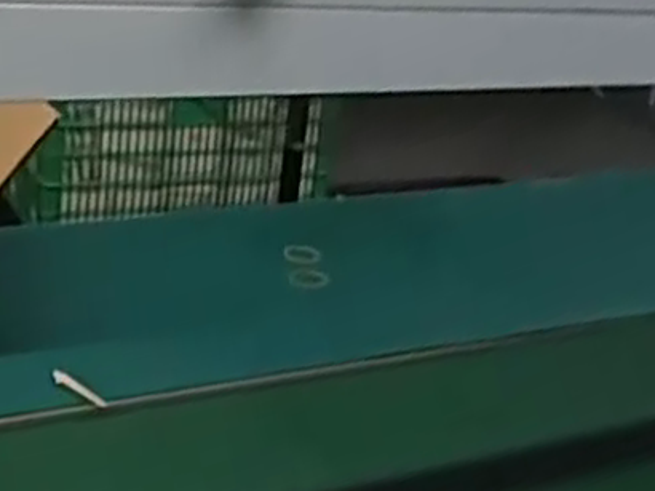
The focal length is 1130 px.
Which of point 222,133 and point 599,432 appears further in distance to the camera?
point 222,133

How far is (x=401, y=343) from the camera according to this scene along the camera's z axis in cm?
149.3

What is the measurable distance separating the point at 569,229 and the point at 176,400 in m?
0.491

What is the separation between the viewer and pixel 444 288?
1.423 m

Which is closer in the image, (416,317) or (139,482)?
(139,482)

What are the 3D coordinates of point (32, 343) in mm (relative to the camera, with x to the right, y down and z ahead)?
(-346, 115, 1311)

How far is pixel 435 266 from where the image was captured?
143.5 cm

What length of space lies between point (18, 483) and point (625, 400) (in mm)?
616

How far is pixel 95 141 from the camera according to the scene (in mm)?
2122

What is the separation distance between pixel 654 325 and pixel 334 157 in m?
1.212

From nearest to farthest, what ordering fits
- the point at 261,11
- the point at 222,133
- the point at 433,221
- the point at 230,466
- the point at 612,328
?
1. the point at 261,11
2. the point at 230,466
3. the point at 612,328
4. the point at 433,221
5. the point at 222,133

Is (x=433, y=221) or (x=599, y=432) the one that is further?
(x=433, y=221)

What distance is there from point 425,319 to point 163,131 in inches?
35.33

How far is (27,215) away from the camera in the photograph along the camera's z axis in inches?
85.03

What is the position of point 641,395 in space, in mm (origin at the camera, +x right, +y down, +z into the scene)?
(314, 150, 1177)

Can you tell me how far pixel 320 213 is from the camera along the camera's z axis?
4.713 feet

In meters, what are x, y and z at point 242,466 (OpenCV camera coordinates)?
(-0.074, 0.189, 0.980)

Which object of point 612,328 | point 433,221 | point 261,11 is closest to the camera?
point 261,11

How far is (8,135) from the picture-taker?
100.0 cm

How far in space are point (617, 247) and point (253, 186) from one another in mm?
1127

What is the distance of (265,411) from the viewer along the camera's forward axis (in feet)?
3.274

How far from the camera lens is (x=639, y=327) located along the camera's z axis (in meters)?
1.142

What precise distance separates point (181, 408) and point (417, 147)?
1097 mm
